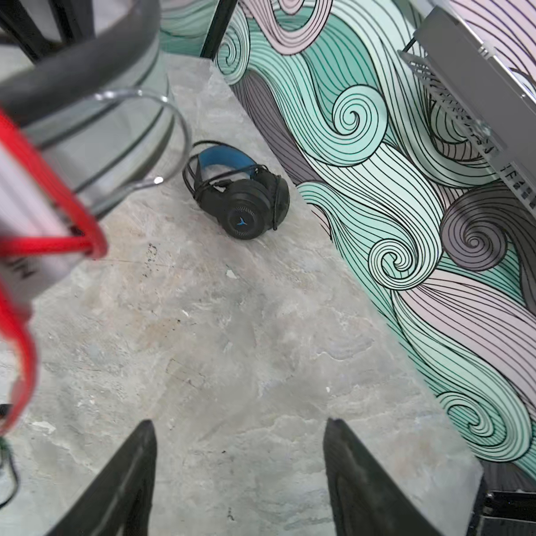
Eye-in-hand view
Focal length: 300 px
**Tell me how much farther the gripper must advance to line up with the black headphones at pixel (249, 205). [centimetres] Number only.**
43.0

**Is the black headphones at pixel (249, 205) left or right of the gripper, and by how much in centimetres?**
right: 2.3

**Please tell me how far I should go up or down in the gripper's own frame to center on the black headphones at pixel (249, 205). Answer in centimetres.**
down: 5.9

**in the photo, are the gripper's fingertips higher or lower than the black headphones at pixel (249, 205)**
lower

